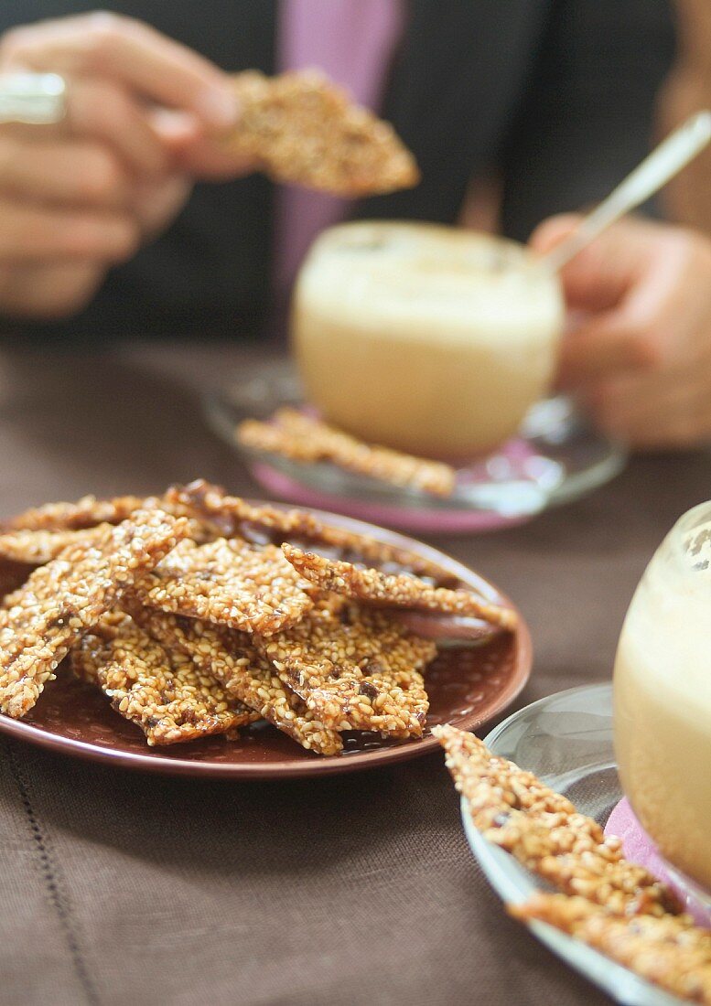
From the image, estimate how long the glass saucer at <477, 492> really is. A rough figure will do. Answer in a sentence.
In real life, the glass saucer at <477, 492> is about 0.13 metres long.
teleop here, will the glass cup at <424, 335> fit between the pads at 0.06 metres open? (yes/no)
no
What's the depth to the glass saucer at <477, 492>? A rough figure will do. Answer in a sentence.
The glass saucer at <477, 492> is at a depth of 0.51 metres.
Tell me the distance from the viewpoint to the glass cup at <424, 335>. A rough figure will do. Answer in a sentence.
The picture puts the glass cup at <424, 335> at a depth of 0.53 metres.
